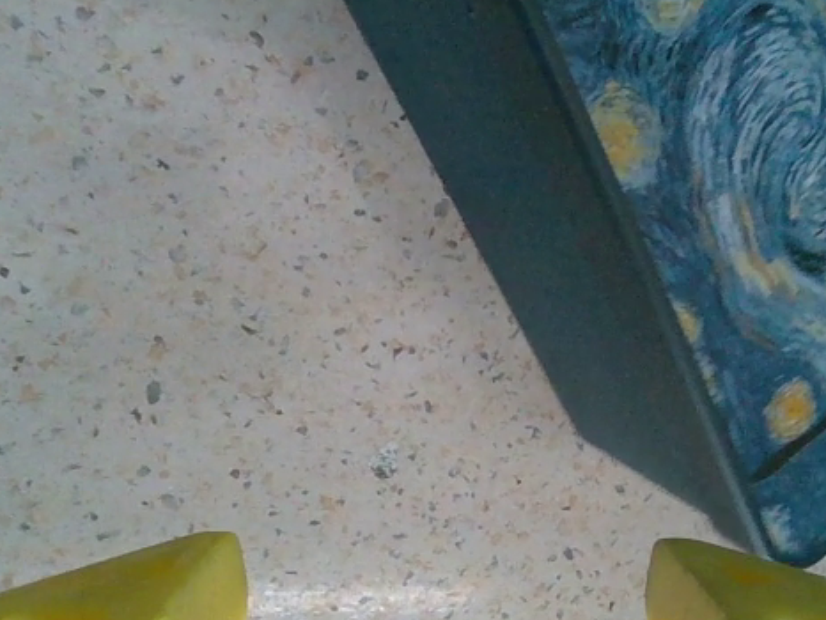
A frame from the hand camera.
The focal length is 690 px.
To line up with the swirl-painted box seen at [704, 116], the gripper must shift right.
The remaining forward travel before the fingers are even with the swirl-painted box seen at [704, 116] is 5 cm.
